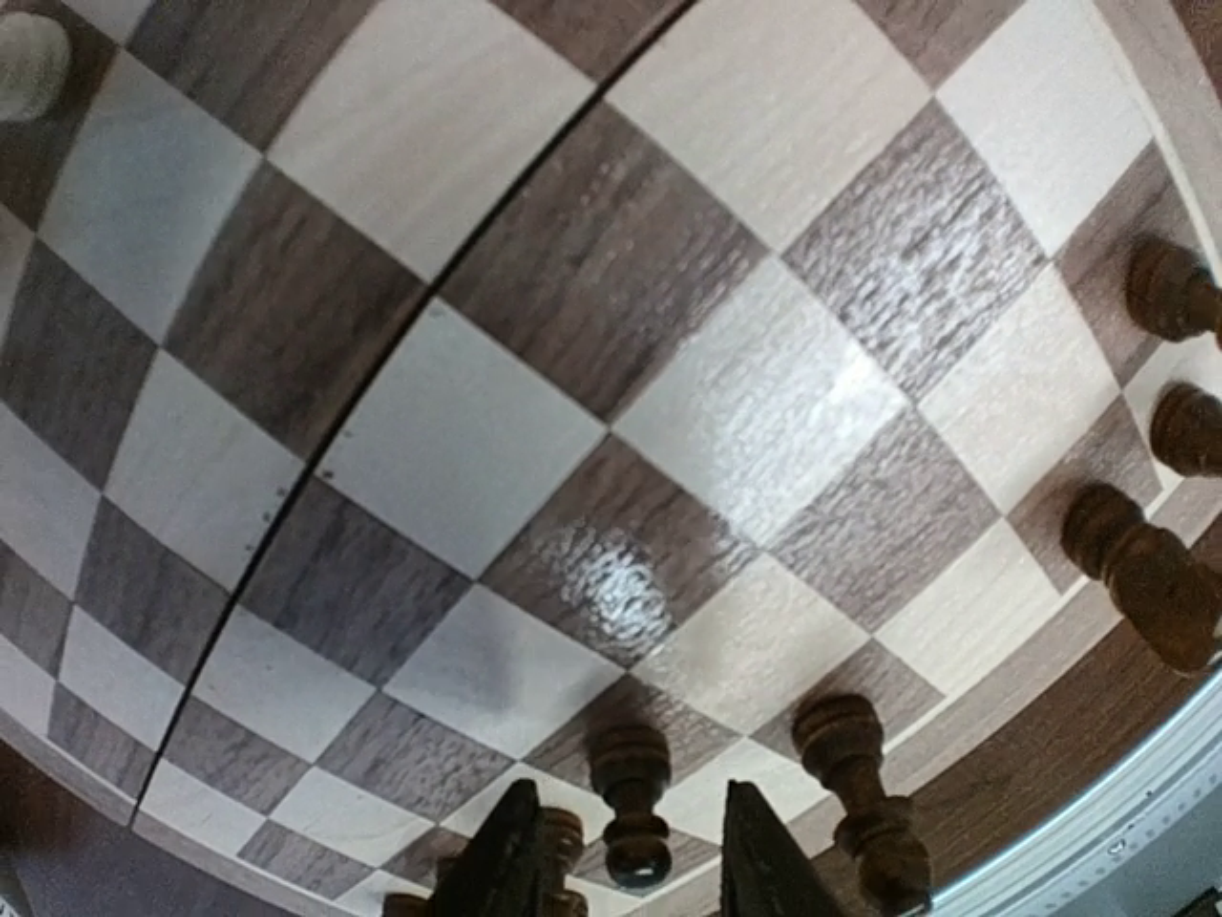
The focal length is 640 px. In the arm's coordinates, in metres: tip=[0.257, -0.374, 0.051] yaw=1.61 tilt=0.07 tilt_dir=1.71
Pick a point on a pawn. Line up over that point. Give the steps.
Pawn: pixel (1169, 593)
Going straight down, the gripper lands at: (632, 786)
Gap right in the image: about 0.082 m
Gap up in the image: about 0.039 m
Image right, in the arm's axes = (cos(yaw), sin(yaw)) = (cos(1.61), sin(1.61)) = (-0.039, 0.999)
Image up, in the arm's axes = (-sin(yaw), cos(yaw)) = (-0.999, -0.039)
Move = gap right * image right + gap up * image up = 0.082 * (-0.039, 0.999) + 0.039 * (-0.999, -0.039) = (-0.042, 0.080) m
Goal = tip + move = (0.257, -0.374) + (-0.042, 0.080) = (0.215, -0.294) m
Distance to move = sqrt((-0.042)^2 + 0.080^2) = 0.090 m
Already lined up (within 0.02 m)? 0.090 >= 0.02, so no
